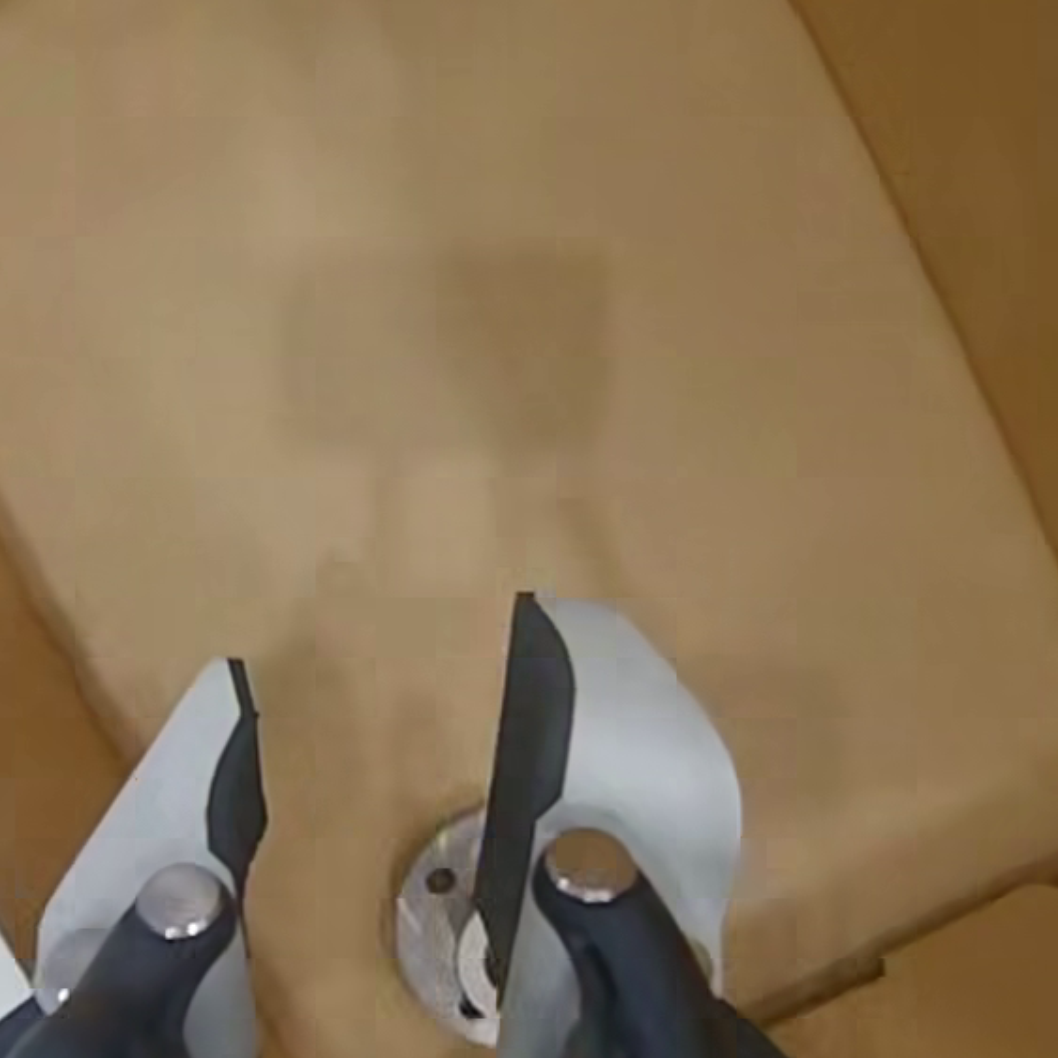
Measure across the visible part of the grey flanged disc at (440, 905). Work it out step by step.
Actual size ≈ 4.6 cm
Endpoints: (434, 835), (451, 1030)
Size in the image = sqrt((451 - 434)^2 + (1030 - 835)^2) = 196 px
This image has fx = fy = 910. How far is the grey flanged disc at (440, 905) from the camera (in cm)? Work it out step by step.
Distance = focal length * actual size / size in the image = 910 * 4.6 / 196 = 21.4 cm
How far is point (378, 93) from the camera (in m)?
0.192
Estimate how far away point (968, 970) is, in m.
0.190
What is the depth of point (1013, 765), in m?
0.199
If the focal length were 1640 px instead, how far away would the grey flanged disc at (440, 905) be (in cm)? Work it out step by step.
Distance = focal length * actual size / size in the image = 1640 * 4.6 / 196 = 38.5 cm
